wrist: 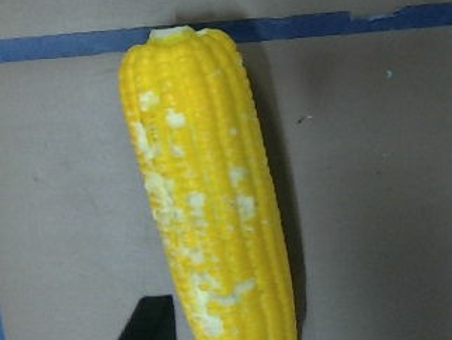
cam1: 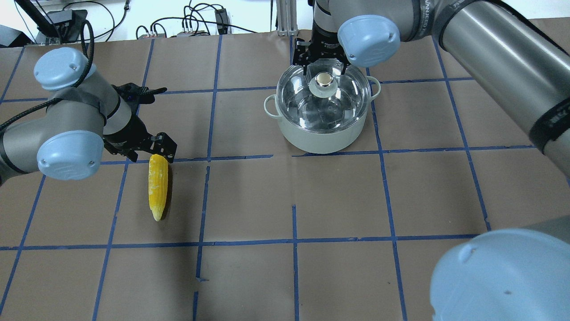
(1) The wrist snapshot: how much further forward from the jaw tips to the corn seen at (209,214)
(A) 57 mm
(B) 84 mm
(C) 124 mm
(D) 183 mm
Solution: (B) 84 mm
